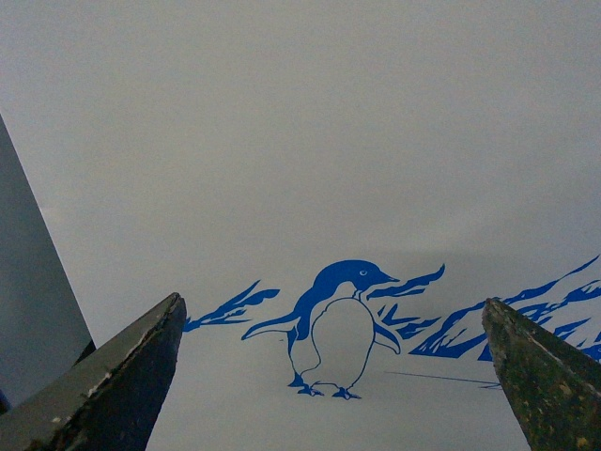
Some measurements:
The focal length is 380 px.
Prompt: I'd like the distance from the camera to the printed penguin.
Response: Roughly 0.240 meters

